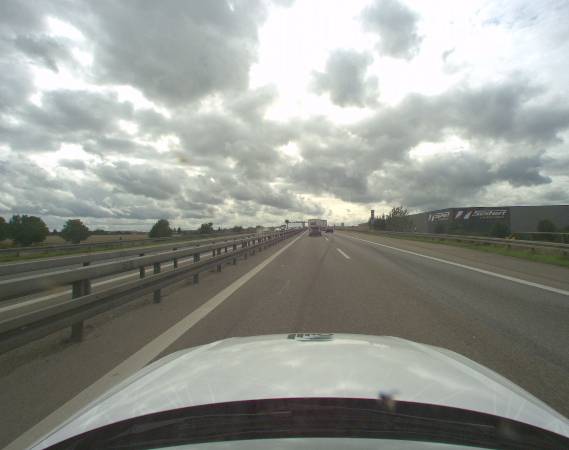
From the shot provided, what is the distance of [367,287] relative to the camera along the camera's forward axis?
22.2ft

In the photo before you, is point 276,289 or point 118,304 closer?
point 118,304

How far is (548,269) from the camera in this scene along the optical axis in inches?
345

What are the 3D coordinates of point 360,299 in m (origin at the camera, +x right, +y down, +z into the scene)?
(1.58, 1.51, 5.65)

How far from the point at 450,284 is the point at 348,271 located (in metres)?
3.20

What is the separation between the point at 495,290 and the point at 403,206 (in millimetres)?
57807

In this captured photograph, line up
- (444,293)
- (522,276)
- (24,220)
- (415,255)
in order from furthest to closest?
(24,220) → (415,255) → (522,276) → (444,293)

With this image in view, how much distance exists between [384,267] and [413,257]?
151 inches

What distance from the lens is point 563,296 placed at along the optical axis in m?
5.41

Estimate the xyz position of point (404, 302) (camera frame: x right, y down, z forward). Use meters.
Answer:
(2.33, 1.48, 5.27)

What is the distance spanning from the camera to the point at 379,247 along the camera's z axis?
19419 mm

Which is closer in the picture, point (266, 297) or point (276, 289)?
point (266, 297)

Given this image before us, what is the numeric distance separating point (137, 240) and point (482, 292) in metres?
33.9

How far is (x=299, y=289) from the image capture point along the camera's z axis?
665 centimetres

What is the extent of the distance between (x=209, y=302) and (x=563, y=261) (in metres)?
12.9

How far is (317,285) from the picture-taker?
283 inches

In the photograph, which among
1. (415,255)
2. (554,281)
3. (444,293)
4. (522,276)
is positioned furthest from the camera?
(415,255)

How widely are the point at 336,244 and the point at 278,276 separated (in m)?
14.7

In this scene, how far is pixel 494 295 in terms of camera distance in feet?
18.3

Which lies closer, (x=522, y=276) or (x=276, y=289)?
(x=276, y=289)

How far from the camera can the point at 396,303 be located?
5254 millimetres

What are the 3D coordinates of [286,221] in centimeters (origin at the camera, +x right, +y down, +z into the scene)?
(58, -74, 5431)

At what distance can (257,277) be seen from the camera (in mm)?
8636
